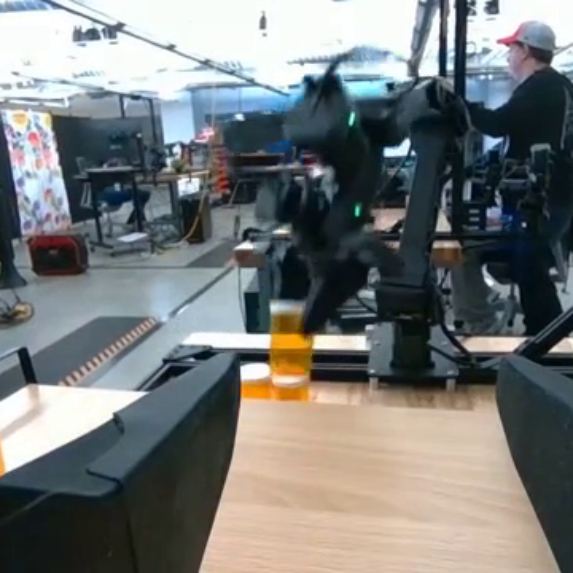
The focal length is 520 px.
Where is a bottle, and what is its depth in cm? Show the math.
Position in the image: (288, 343)
Endpoints: (271, 350), (312, 351)
Apparent size = √((312 - 271)² + (351 - 350)²) = 41 px
Real size ≈ 4.8 cm
Distance from the camera = focal length × real size / apparent size = 520 × 4.8 / 41 = 60.9 cm
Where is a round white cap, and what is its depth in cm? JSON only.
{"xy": [253, 371], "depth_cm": 64.7}
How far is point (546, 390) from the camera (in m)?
0.086
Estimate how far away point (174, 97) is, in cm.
513.2
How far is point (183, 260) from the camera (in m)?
4.970
